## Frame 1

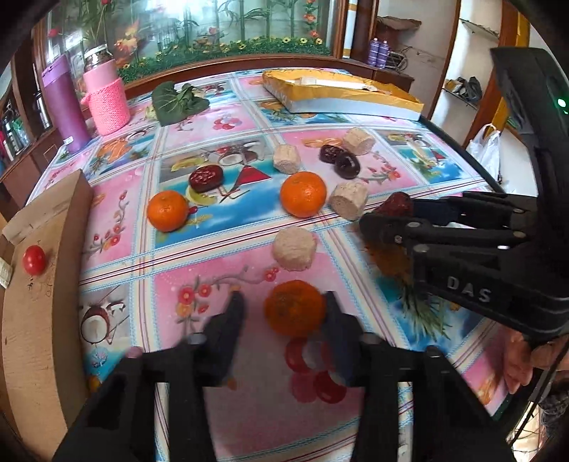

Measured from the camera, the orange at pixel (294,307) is 105 mm away.
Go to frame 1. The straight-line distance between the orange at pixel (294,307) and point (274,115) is 287 mm.
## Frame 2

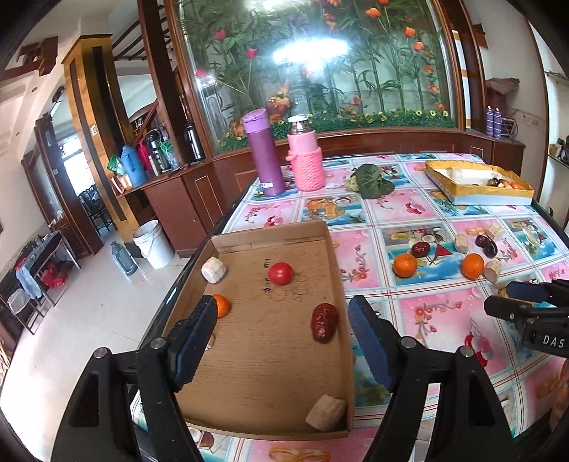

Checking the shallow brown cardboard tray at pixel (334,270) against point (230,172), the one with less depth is the shallow brown cardboard tray at pixel (334,270).
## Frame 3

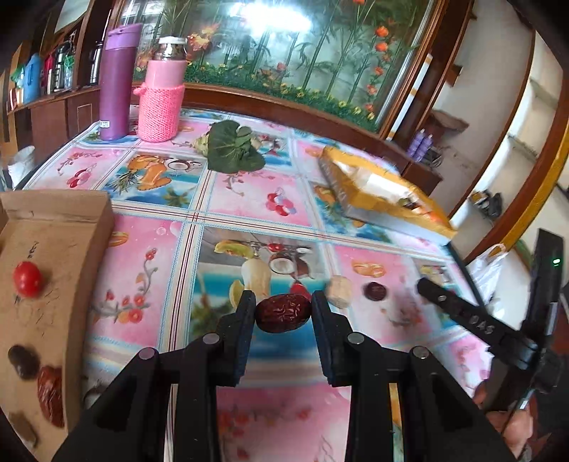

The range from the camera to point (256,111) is 1046 mm.
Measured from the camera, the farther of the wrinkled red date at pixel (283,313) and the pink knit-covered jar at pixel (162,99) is the pink knit-covered jar.
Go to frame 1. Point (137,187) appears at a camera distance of 189 mm.
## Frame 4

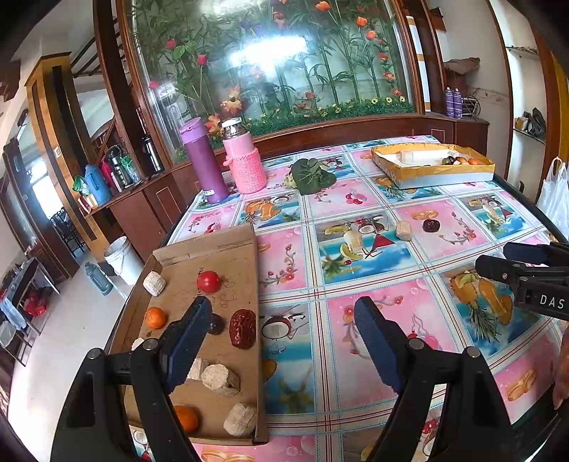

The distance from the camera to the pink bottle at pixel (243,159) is 478 mm.
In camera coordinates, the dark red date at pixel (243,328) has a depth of 210 mm.
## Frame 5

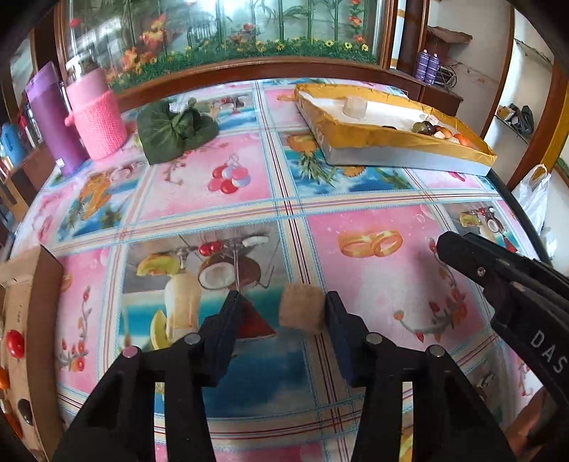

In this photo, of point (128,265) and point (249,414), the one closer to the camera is point (249,414).
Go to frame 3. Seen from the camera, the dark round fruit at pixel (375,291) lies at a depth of 210 mm.
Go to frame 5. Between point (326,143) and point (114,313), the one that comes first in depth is point (114,313).
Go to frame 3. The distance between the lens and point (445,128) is 1105 mm.
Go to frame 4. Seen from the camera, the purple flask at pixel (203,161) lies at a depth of 487 mm.
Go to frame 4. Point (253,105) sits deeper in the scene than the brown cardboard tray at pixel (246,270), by 898 mm.
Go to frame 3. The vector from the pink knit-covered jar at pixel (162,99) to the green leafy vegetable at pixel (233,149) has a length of 154 mm.
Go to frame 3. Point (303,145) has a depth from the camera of 455 mm.
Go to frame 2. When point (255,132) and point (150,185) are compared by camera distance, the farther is point (150,185).
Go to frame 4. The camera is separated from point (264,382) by 180 mm.
